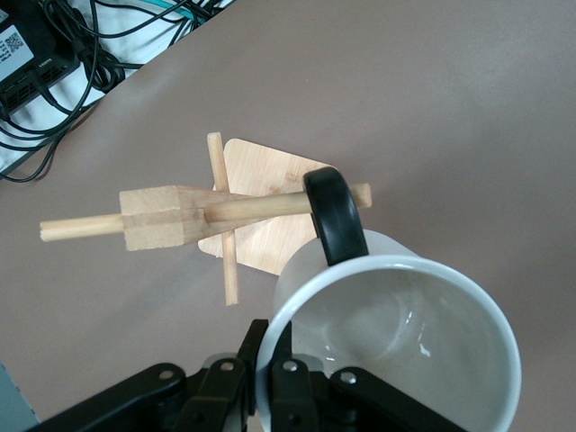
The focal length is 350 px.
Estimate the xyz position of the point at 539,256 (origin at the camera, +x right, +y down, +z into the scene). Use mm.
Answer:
(326, 48, 453)

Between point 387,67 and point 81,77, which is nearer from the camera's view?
point 387,67

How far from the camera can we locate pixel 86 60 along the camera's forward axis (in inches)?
18.71

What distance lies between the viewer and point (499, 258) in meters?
0.457

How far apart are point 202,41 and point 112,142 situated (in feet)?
0.622

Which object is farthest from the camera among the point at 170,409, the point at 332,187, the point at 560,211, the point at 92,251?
the point at 92,251

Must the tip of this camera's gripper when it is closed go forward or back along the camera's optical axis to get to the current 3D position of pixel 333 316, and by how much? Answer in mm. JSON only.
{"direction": "forward", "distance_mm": 49}

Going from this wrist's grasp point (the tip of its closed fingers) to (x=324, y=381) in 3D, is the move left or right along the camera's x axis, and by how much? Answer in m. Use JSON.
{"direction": "right", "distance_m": 0.022}

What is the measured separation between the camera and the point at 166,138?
486 mm

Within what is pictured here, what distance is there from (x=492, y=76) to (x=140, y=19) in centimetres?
48.9

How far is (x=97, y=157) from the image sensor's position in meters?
0.495

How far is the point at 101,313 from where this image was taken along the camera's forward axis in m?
0.502

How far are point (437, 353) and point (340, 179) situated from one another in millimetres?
111

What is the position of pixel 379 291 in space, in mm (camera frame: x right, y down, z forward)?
(52, 42, 207)

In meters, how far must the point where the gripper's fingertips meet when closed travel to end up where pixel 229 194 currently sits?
0.089

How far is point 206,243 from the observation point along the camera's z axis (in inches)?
18.91

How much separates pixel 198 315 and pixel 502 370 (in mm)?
419

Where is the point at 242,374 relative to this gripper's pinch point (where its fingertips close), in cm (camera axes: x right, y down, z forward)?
(-0.5, -1.2, -5.1)

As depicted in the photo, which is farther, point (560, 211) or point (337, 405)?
point (560, 211)

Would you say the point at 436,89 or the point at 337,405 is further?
the point at 436,89

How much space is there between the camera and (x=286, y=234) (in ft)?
1.540

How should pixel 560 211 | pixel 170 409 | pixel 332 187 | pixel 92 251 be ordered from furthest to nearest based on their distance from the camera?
pixel 92 251 → pixel 560 211 → pixel 332 187 → pixel 170 409

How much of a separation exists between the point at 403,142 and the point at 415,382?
345 millimetres

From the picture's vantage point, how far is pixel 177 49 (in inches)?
18.92

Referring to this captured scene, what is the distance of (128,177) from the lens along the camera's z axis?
1.615 feet

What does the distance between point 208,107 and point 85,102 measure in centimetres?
18.0

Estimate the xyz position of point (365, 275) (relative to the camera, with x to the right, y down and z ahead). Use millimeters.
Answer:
(43, 32, 202)
